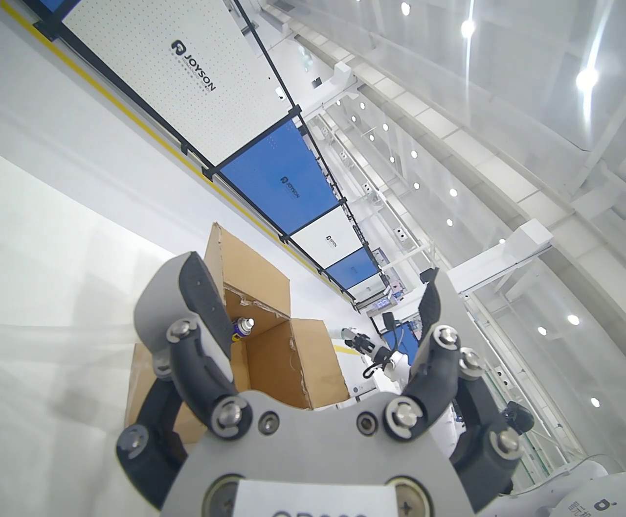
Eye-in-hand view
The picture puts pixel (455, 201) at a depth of 6.19 m.
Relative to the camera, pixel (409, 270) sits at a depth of 7.15 m.
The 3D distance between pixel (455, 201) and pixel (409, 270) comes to 2.27 m.
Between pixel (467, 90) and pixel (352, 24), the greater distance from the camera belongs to pixel (352, 24).
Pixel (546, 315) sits 5.34 m from the camera.
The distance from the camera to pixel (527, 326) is 6.11 m.
